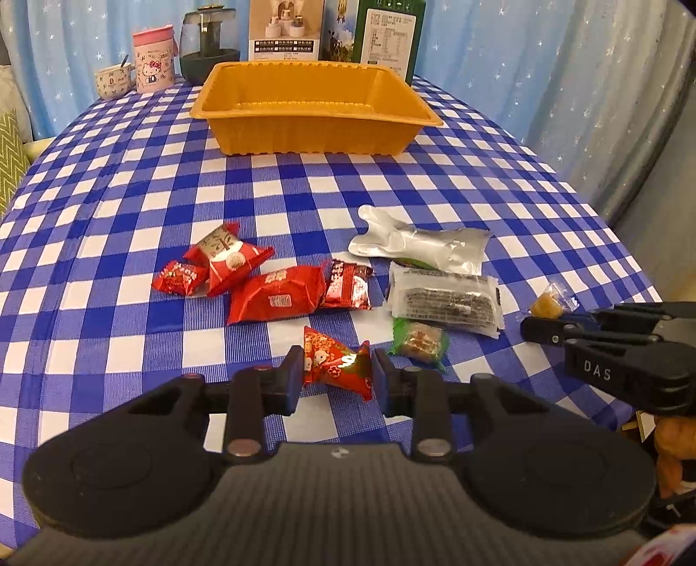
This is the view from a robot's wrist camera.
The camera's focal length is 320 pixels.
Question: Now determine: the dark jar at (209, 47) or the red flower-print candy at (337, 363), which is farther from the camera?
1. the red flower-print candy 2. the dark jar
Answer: 2

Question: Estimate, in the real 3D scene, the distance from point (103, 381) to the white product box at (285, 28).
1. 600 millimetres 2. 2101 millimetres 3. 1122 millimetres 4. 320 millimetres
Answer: 1

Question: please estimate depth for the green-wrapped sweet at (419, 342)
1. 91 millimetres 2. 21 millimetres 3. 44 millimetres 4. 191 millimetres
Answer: 4

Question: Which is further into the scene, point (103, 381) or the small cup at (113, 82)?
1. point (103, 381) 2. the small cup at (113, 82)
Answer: 2

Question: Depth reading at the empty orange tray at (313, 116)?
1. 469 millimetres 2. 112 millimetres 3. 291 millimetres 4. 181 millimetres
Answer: 3

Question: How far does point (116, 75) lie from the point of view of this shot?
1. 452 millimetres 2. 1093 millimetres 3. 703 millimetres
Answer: 1

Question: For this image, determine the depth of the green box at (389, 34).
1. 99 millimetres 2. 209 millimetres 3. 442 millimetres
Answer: 3

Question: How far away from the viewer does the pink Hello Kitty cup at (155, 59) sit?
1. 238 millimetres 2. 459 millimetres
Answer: 2

